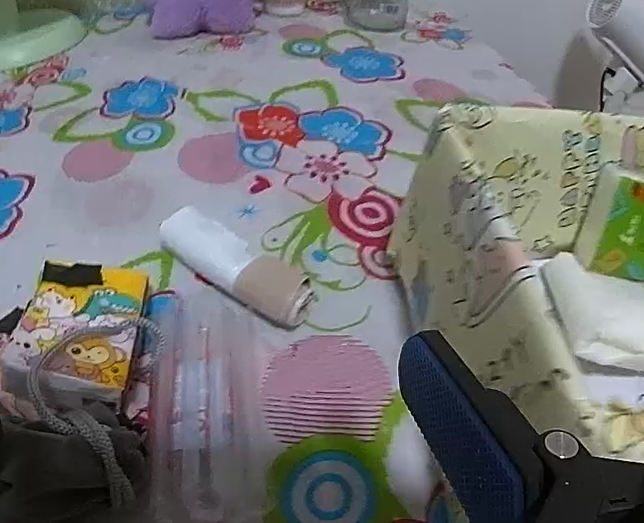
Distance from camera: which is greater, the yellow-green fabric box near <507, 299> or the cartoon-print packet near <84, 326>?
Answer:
cartoon-print packet
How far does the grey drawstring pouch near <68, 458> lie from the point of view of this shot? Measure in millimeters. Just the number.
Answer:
136
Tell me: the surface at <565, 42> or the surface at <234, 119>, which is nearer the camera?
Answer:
surface at <234, 119>
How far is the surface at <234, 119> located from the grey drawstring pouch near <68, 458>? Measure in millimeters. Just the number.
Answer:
304
